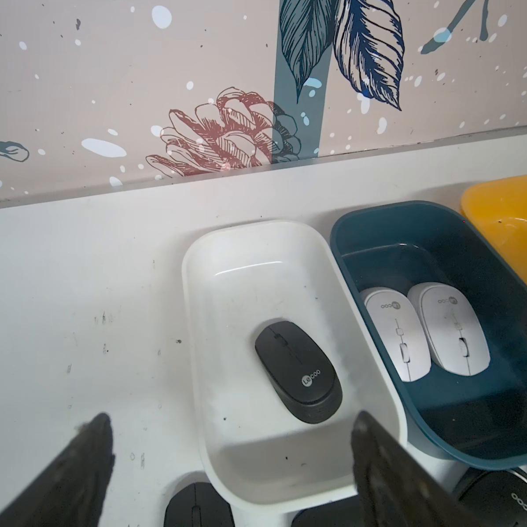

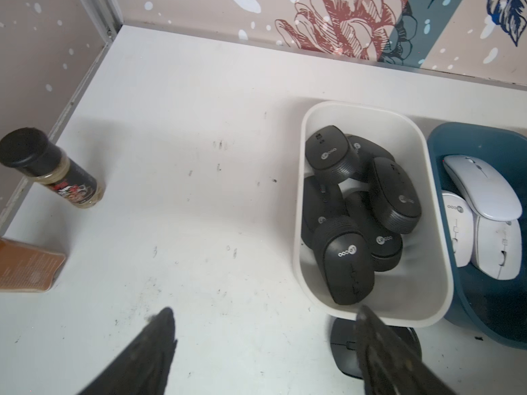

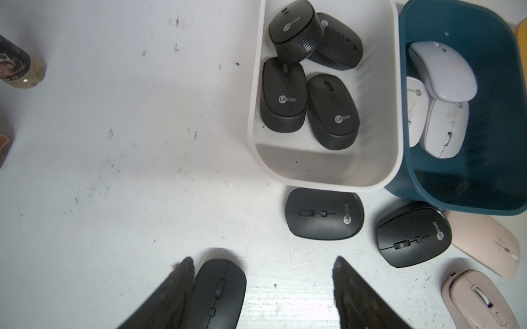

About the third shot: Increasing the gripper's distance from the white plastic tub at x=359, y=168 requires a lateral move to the left.
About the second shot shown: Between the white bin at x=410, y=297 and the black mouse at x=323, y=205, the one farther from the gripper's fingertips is the white bin.
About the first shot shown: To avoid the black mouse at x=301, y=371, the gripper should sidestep left.
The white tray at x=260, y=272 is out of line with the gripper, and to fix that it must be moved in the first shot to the left.
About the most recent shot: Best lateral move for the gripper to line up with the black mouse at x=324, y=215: right.
